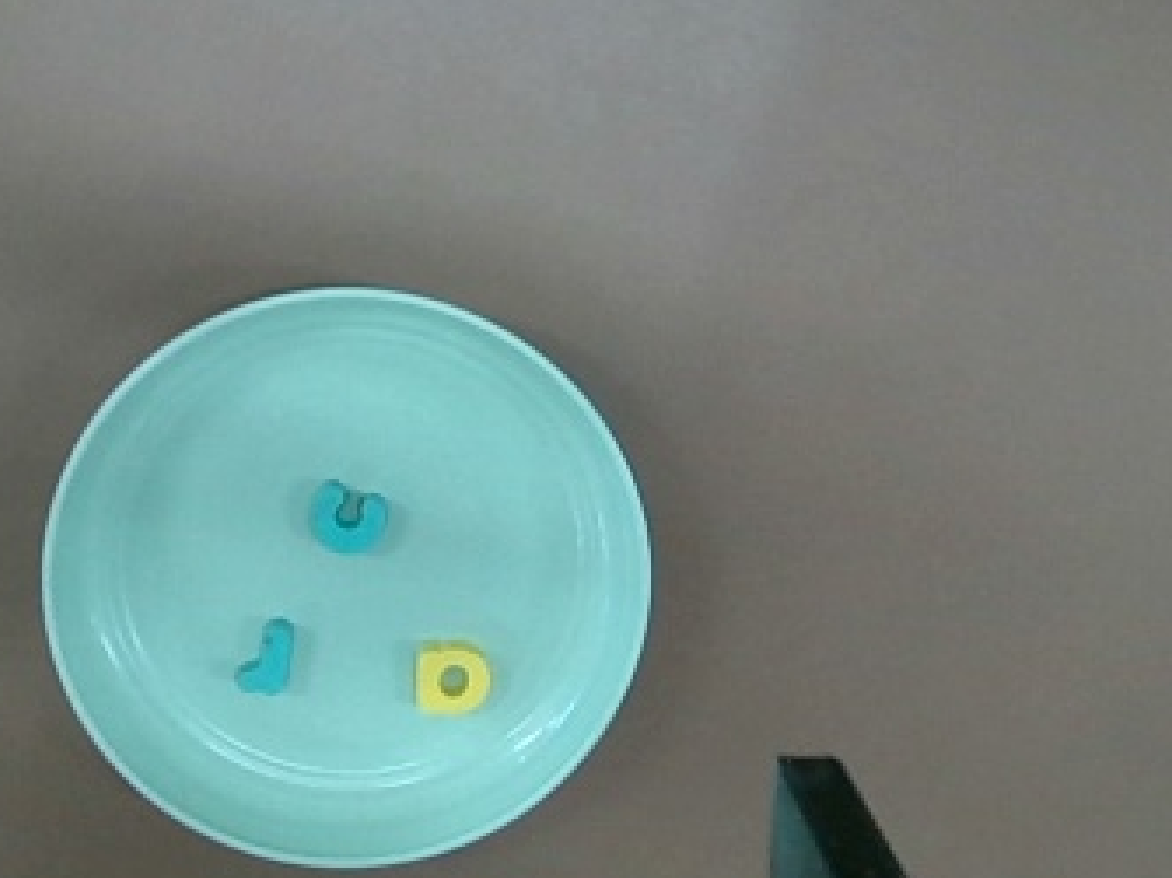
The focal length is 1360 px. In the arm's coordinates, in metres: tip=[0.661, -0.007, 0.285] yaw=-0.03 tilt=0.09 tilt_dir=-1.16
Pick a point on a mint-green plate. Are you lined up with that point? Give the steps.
Mint-green plate: at (393, 397)
Going straight down, the gripper lands at: (395, 319)
Error right in the image ≈ -0.001 m
Error up in the image ≈ -0.029 m
Image right, in the arm's axes = (cos(yaw), sin(yaw)) = (cos(-0.03), sin(-0.03)) = (1.000, -0.030)
Image up, in the arm's axes = (-sin(yaw), cos(yaw)) = (0.030, 1.000)
Move = error right · image right + error up · image up = -0.001 · (1.000, -0.030) + (-0.029) · (0.030, 1.000) = (-0.002, -0.029) m
Target = tip + move = (0.661, -0.007) + (-0.002, -0.029) = (0.659, -0.036) m
Length of the move = √((-0.002)² + (-0.029)²) = 0.029 m
Lined up (within 0.02 m)? 0.029 ≥ 0.02, so no
